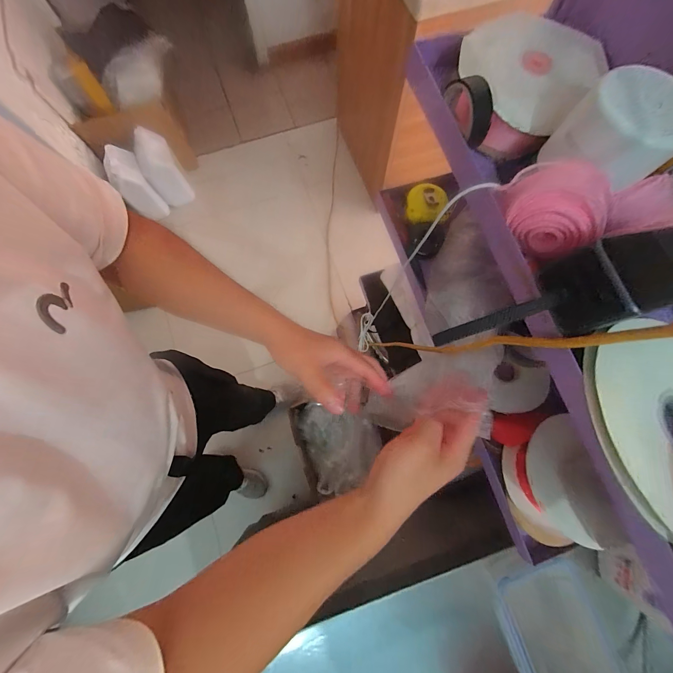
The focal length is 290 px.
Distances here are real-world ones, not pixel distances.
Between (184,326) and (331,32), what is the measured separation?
147.0 cm

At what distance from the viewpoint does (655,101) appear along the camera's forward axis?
196 millimetres

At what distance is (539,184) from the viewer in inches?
8.66

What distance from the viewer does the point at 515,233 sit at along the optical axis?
9.29 inches

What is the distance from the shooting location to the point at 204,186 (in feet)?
4.92

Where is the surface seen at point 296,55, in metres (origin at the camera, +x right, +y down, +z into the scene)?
(-0.186, -1.291, 1.343)

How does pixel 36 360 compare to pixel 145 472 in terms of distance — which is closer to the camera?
pixel 36 360

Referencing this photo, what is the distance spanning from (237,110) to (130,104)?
1.657 ft

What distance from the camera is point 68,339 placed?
0.678 feet

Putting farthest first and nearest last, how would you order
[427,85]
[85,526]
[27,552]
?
[427,85], [85,526], [27,552]

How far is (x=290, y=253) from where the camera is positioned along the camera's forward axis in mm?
1585

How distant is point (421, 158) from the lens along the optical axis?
122.9 centimetres

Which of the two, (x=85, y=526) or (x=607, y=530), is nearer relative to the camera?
(x=85, y=526)

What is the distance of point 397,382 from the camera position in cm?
32.8

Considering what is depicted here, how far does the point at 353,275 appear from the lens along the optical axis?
1535 millimetres

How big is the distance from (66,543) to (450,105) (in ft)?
1.48

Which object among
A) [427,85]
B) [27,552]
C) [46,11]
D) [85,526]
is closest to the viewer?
[27,552]

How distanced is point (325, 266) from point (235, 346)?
651 millimetres

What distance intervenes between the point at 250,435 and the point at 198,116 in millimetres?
1556

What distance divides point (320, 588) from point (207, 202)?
1687 millimetres

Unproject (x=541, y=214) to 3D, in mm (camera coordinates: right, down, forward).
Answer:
(152, -91, 217)

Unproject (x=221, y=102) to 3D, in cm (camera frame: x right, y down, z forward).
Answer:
(-56.3, -114.4, 142.8)

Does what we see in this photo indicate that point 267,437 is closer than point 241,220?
Yes
